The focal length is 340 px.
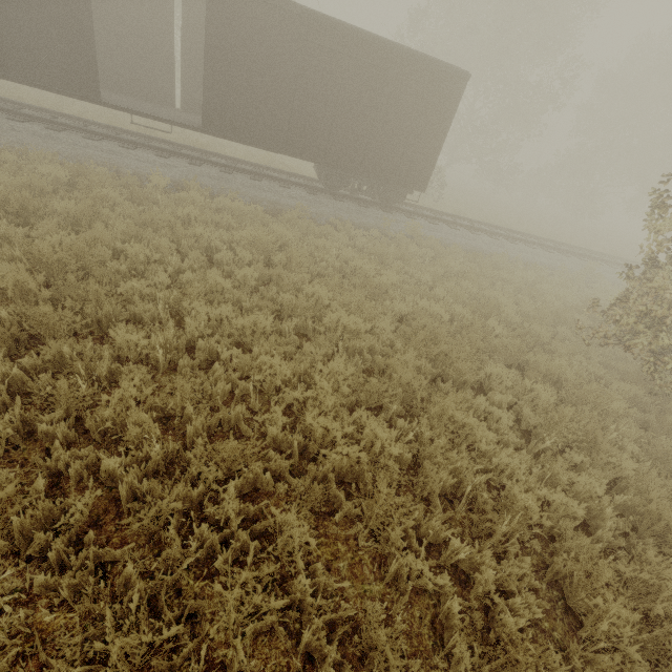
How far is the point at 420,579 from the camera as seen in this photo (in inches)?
125

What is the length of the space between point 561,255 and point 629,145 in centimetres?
1992

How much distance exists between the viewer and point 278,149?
11078 millimetres

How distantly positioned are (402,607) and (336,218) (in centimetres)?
1090

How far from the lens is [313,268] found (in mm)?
8195

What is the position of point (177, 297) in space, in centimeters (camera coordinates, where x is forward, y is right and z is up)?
(579, -272, 66)

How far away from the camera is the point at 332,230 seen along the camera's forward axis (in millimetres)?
10273

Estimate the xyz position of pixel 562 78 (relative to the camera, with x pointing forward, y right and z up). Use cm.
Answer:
(2127, 1432, 1631)

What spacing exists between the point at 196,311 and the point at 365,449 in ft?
12.3

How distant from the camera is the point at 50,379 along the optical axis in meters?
3.80

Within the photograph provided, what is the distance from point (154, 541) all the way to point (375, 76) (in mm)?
12624

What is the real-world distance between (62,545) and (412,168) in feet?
43.1

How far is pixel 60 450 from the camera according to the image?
10.5 feet

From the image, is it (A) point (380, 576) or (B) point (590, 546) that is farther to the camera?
(B) point (590, 546)

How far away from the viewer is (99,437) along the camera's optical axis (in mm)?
3605

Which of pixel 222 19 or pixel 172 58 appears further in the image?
pixel 172 58

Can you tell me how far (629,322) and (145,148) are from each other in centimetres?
1454

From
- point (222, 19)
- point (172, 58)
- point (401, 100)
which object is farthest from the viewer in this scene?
point (172, 58)

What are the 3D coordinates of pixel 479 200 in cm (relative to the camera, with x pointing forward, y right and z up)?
(2806, 1197, 1136)

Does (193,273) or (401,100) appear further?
(401,100)

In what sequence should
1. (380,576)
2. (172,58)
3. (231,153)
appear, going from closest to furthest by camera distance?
(380,576) < (172,58) < (231,153)

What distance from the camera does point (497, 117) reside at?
83.9 feet

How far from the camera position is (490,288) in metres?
10.8
